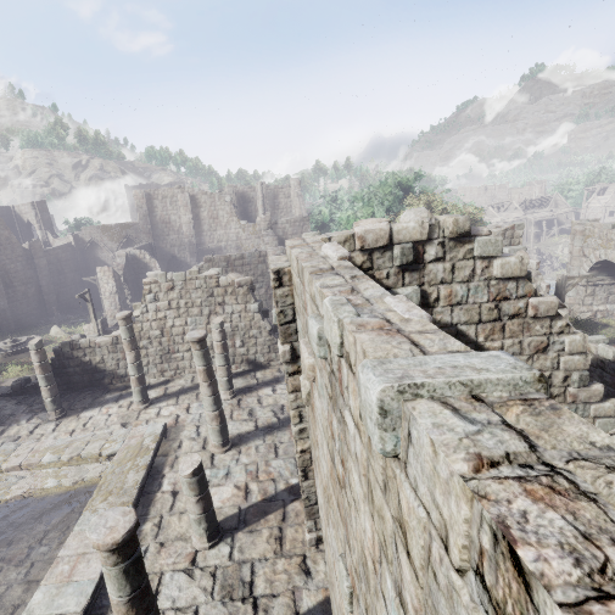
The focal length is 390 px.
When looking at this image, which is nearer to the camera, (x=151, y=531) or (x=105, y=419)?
(x=151, y=531)

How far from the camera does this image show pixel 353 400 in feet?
9.51

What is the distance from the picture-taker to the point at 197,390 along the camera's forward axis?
1640 cm

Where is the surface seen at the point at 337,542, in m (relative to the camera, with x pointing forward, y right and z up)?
(4.63, 0.35, -2.82)

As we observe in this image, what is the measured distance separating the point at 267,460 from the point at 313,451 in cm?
565

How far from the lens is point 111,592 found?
4815 mm

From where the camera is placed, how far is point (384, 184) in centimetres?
4906

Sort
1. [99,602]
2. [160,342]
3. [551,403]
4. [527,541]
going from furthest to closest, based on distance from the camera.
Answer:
[160,342] > [99,602] > [551,403] > [527,541]

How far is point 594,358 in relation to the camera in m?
13.1

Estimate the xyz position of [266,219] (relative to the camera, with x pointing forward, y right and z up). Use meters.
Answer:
(47.34, -5.13, 10.62)

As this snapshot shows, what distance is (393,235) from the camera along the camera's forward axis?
730cm

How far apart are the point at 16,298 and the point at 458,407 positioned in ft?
157

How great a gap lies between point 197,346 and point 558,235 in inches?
3513

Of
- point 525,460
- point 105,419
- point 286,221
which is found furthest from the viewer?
point 286,221

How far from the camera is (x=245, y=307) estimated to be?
17.4 metres

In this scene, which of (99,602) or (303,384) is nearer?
(303,384)

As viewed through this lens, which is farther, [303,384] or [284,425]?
[284,425]

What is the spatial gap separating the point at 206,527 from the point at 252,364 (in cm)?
980

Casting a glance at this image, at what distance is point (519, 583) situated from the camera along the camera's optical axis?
3.12ft

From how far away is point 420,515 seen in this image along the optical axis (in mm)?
1585

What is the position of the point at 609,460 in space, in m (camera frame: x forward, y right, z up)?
(1.28, 0.96, -0.49)

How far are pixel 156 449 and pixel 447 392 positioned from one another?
1256cm

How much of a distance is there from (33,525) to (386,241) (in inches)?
464
